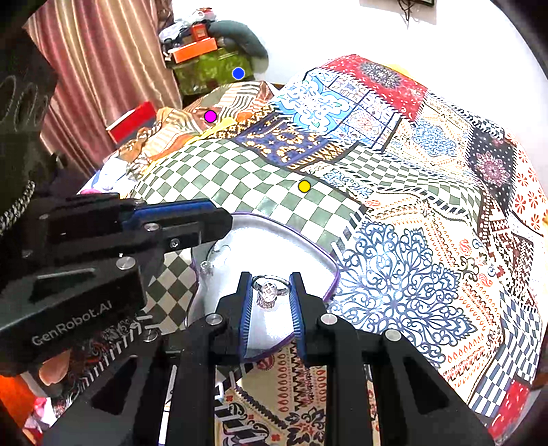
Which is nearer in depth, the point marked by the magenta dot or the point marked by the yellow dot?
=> point marked by the yellow dot
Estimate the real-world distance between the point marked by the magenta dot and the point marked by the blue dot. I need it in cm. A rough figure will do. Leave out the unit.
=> 78
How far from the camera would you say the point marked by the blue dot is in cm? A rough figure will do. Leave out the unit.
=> 123
